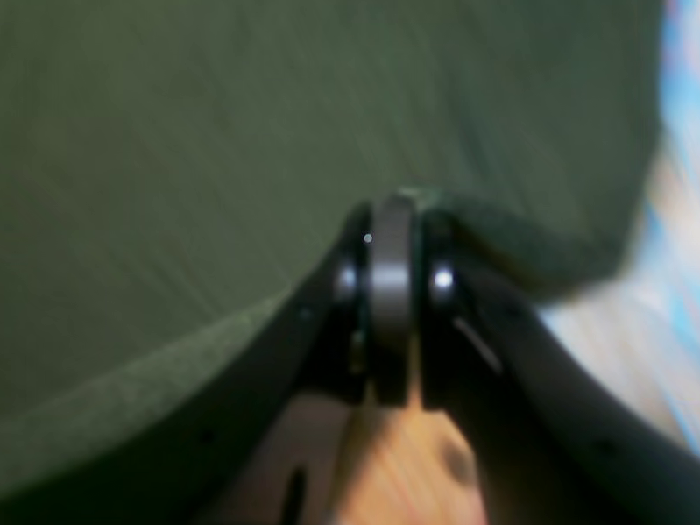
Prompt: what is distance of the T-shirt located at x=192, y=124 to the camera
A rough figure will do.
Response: 239mm

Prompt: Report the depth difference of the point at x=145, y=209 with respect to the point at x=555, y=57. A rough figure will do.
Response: 87mm

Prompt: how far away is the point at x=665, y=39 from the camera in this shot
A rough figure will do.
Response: 148mm

